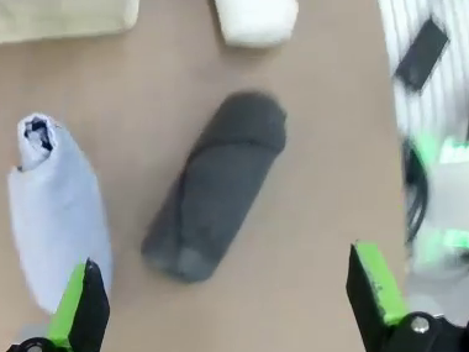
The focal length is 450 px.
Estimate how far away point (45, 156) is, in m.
0.293
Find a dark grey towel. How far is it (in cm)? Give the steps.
Location: (203, 211)
Opposite edges: (168, 273), (267, 95)
Size in the image = √((267 − 168)² + (273 − 95)²) = 204 px
Physical size ≈ 20.1 cm
Depth = focal length × physical size / size in the image = 450 × 20.1 / 204 = 44.3 cm
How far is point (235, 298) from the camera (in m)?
0.491
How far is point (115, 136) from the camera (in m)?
0.486
